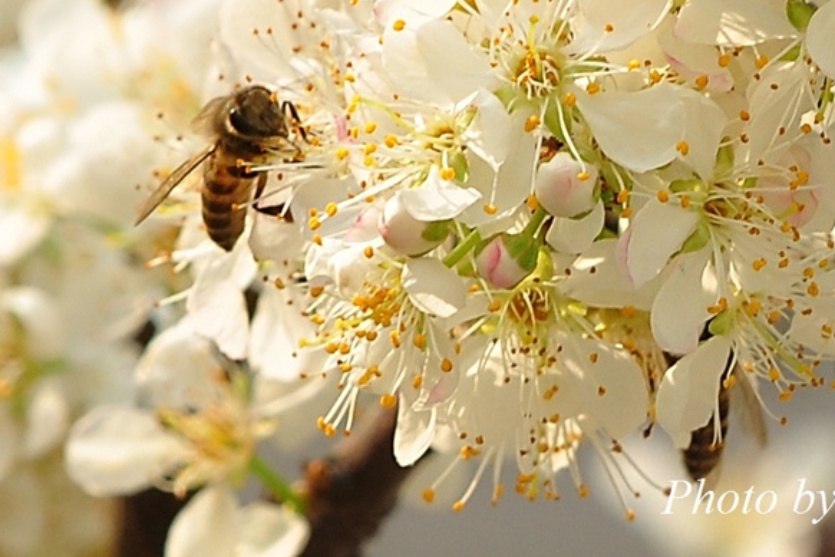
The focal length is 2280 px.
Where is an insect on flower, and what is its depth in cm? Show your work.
Position in the image: (231, 158)
Opposite edges: (205, 228), (269, 91)
Size in the image = √((269 − 205)² + (228 − 91)²) = 151 px
Physical size ≈ 1.2 cm
Distance = focal length × physical size ÷ size in the image = 2280 × 1.2 ÷ 151 = 18.1 cm
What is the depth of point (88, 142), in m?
0.232
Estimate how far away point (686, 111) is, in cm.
15.8
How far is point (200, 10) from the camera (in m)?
0.231
